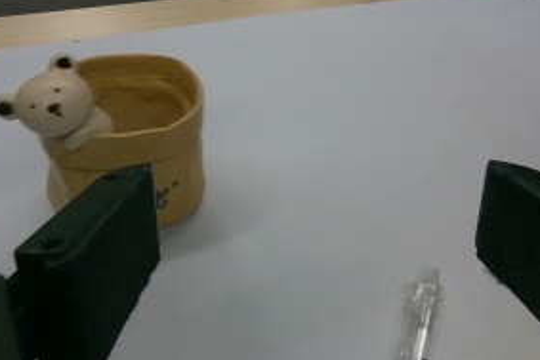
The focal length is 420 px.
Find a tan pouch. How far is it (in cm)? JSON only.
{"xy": [147, 86], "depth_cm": 23.4}
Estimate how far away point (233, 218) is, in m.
0.25
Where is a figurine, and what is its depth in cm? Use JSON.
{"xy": [52, 103], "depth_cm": 16.1}
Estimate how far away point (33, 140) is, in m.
0.27
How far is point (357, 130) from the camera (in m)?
0.32
